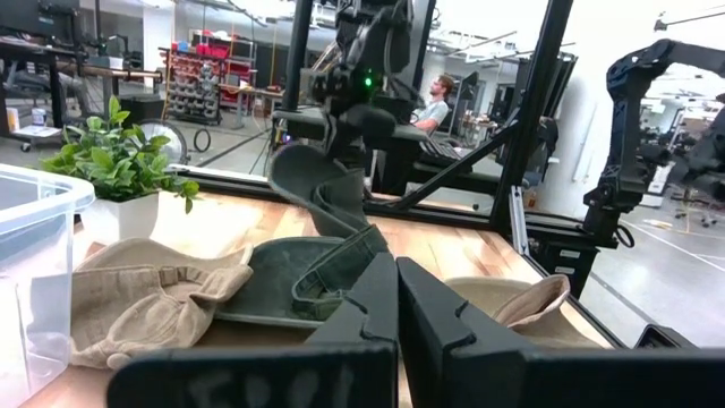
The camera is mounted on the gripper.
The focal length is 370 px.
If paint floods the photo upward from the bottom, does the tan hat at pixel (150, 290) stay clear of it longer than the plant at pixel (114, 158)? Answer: No
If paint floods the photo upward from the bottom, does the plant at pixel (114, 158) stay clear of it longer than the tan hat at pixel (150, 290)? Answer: Yes
